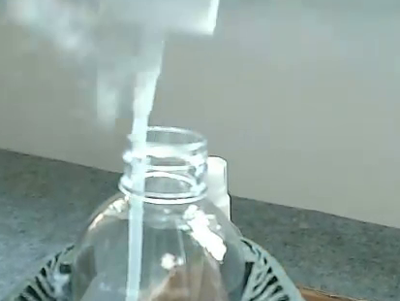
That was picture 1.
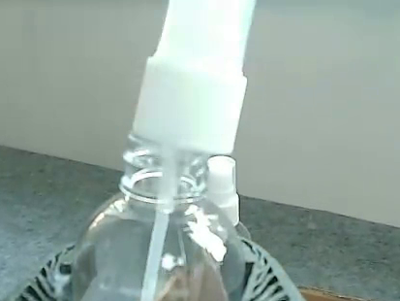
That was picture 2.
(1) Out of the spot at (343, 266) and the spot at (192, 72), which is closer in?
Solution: spot at (192, 72)
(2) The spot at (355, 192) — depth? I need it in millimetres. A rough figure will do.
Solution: 453
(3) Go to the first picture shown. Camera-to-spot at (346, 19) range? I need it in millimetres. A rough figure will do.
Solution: 396
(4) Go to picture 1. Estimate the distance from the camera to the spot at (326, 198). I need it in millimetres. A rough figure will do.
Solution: 467
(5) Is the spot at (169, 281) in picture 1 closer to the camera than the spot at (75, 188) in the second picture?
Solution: Yes.
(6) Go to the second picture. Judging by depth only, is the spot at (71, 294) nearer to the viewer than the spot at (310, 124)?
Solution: Yes.
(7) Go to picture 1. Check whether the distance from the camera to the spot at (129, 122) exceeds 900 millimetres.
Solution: No.
